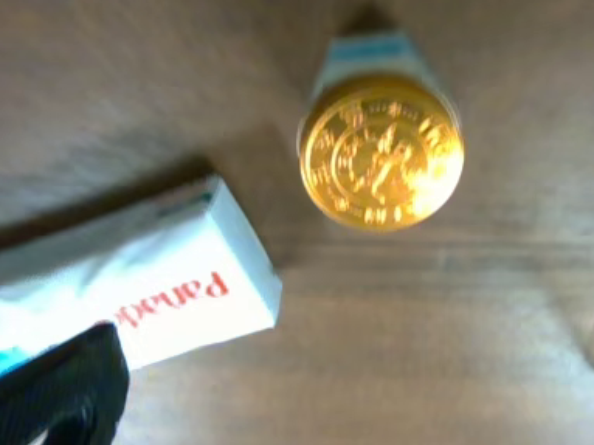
Measured against the claw, the box seen at (160, 269) lies left.
For the fingertips to be even with the box seen at (160, 269), the arm must advance six centimetres.
